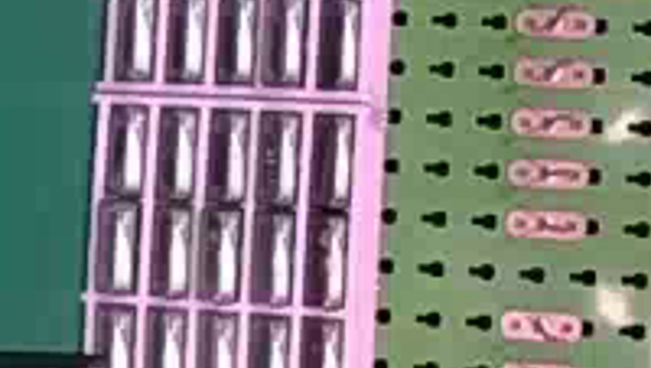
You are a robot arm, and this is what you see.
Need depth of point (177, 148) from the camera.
0.582 m.
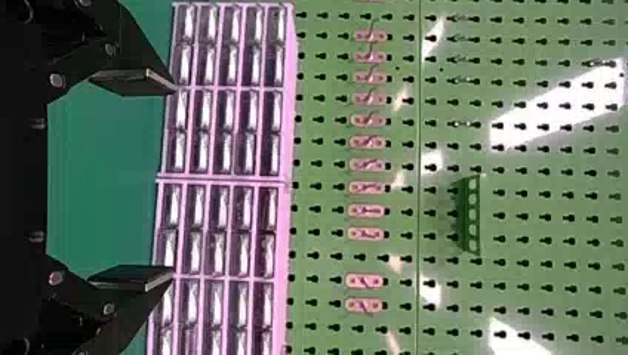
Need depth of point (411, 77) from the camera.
0.730 m.
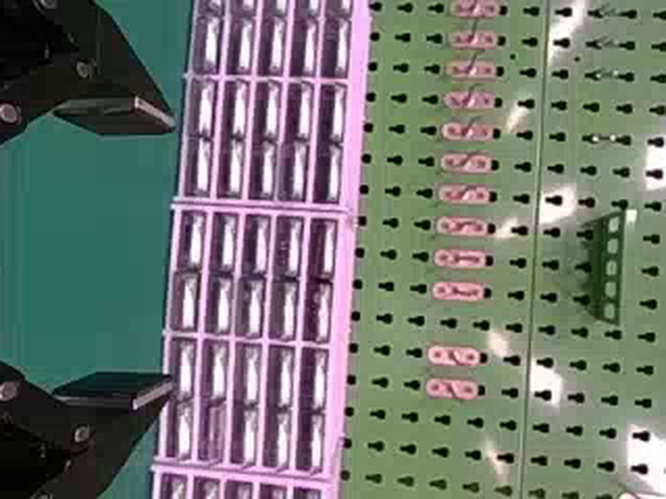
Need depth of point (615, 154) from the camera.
0.651 m.
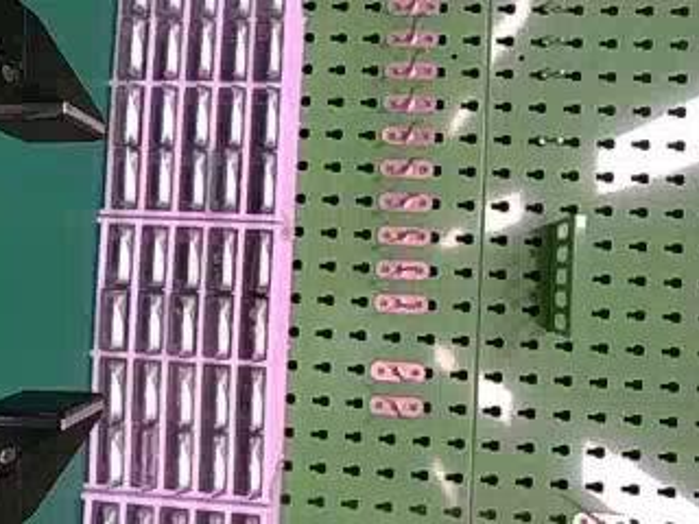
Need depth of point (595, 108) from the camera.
0.719 m.
